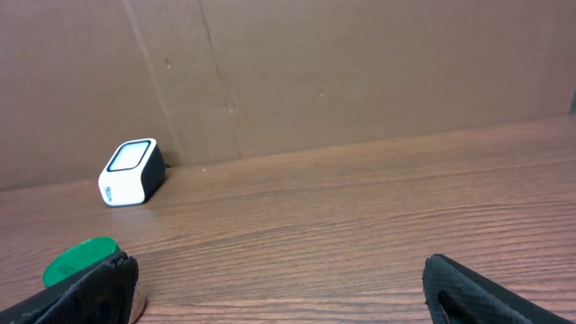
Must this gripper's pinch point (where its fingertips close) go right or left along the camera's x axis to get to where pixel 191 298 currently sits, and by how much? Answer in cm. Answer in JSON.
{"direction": "left", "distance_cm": 10.5}

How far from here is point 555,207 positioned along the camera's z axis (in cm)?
34.8

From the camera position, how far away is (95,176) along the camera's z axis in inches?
28.44

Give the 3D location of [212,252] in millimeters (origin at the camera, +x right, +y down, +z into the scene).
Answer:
(-97, 123, 390)

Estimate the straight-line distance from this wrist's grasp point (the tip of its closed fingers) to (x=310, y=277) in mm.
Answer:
247

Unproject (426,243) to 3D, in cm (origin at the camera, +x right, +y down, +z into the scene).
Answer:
(16.2, 9.5, 33.5)

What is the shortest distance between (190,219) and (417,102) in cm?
47.8

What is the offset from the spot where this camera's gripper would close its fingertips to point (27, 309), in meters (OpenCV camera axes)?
(-0.053, -0.004, -0.035)

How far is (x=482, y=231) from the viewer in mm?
335

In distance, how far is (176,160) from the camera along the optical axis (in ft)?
2.239

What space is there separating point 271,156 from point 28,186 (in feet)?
2.157

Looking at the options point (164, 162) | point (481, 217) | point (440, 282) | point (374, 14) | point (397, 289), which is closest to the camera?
point (440, 282)

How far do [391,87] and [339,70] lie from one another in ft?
0.354

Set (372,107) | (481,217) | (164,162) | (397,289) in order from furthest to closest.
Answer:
1. (164,162)
2. (372,107)
3. (481,217)
4. (397,289)

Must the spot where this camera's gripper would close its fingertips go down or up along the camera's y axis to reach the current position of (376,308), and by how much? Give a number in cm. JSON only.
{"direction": "down", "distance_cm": 10.4}

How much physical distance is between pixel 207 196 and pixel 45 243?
277mm

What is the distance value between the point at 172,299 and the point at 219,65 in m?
0.425

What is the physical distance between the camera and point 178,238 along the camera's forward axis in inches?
16.89

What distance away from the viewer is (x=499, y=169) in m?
0.439

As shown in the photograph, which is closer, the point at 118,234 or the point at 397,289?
the point at 397,289

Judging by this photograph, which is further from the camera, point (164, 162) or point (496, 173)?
point (164, 162)

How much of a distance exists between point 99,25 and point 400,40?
22.45 inches

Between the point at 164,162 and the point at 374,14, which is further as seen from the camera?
the point at 164,162

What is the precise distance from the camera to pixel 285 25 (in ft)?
1.754

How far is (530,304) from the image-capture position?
6.3 centimetres

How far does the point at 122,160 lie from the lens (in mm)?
567

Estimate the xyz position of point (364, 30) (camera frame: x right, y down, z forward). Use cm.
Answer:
(14.4, -23.7, 52.7)
